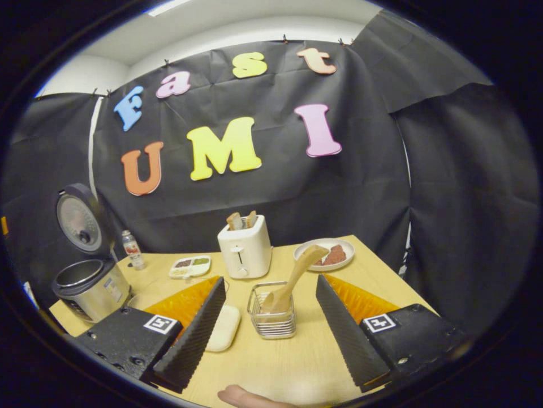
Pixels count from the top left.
Prompt: Quick one: depth of the pale wooden spoon at x=294, y=276 (mm)? Number only.
Response: 250

Prompt: Camera-to-pixel x=259, y=304 range (mm)? Number only.
Response: 267

Prompt: distance camera pixel x=369, y=225
Measure in mm. Number only.
Response: 793

Prompt: At what distance from the camera does pixel x=327, y=299 appear (mm)? Number only.
Response: 113

Prompt: Say which is nearer to the lens: pixel x=416, y=164 or pixel x=264, y=317.
Response: pixel x=264, y=317

